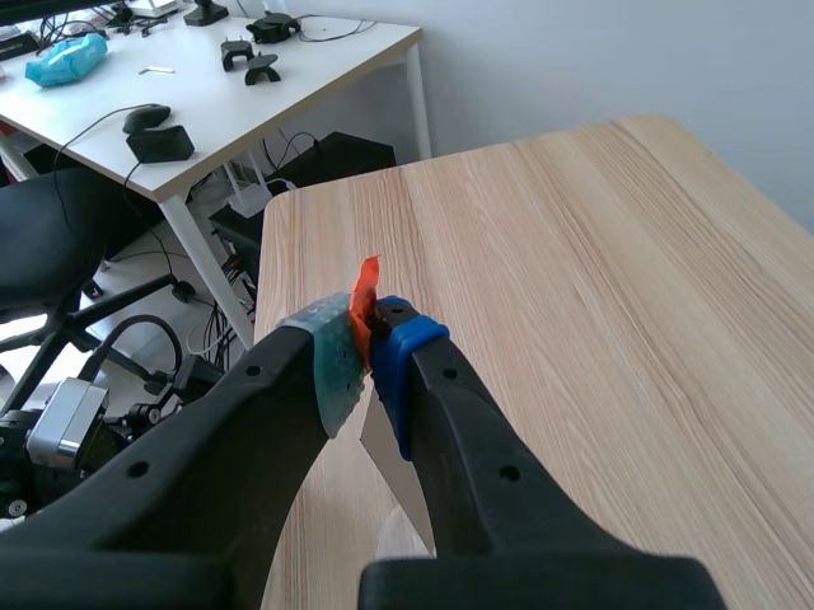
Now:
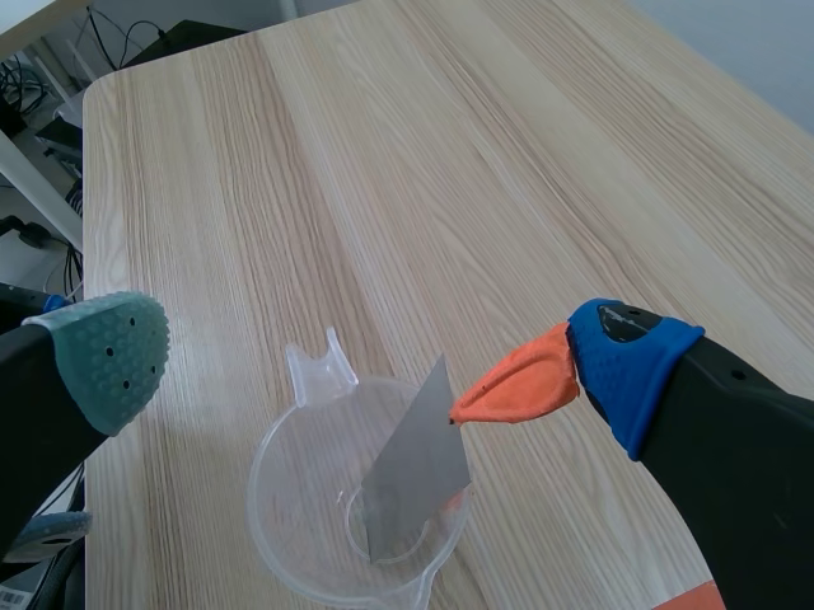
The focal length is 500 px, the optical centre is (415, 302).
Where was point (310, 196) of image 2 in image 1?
[433, 313]
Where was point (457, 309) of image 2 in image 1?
[545, 428]
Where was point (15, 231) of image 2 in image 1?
[171, 286]
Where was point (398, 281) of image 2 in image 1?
[498, 397]
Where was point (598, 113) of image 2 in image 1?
[688, 267]
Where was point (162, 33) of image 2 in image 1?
[316, 142]
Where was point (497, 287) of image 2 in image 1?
[582, 415]
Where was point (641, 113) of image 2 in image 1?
[729, 271]
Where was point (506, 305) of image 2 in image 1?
[588, 432]
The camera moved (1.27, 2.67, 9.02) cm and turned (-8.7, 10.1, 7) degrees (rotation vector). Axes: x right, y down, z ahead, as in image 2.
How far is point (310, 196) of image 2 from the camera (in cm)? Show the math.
In image 1: (433, 313)
Lens distortion: small
With the camera's turn undone = (433, 313) rotated by (8.7, -10.1, -7) degrees = (341, 240)
Parallax in y = 240 - 196 = 44 px
Pixels from centre = 240 - 302 = -62 px
Depth = (focal length * move down - pixels from centre * move ahead) / parallax = (500 * 2.67 - (-62) * 9.02) / 44 = (1335 - (-559.24)) / 44 = 1894.24 / 44 = 43.1 cm
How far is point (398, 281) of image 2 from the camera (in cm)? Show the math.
In image 1: (498, 397)
Lens distortion: small
With the camera's turn undone = (498, 397) rotated by (8.7, -10.1, -7) degrees = (415, 314)
Parallax in y = 314 - 281 = 33 px
Pixels from centre = 314 - 302 = 12 px
Depth = (focal length * move down - pixels from centre * move ahead) / parallax = (500 * 2.67 - 12 * 9.02) / 33 = (1335 - 108.24) / 33 = 1226.76 / 33 = 37.2 cm
